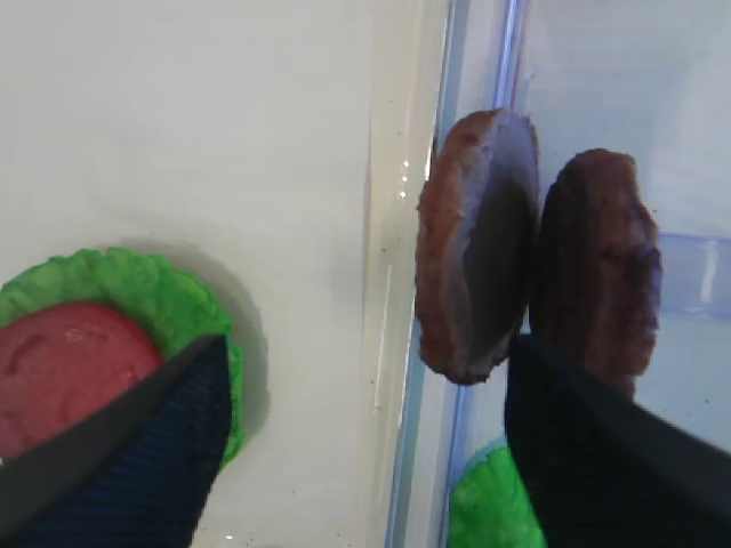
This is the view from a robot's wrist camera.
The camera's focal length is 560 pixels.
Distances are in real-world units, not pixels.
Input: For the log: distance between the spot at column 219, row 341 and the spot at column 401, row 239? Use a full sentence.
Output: As the crow flies, the spot at column 219, row 341 to the spot at column 401, row 239 is 0.137 m.
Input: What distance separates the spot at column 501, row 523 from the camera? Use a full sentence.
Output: From the lens, the spot at column 501, row 523 is about 0.232 m away.
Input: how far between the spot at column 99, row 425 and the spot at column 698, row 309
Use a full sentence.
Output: The real-world distance between the spot at column 99, row 425 and the spot at column 698, row 309 is approximately 0.236 m.
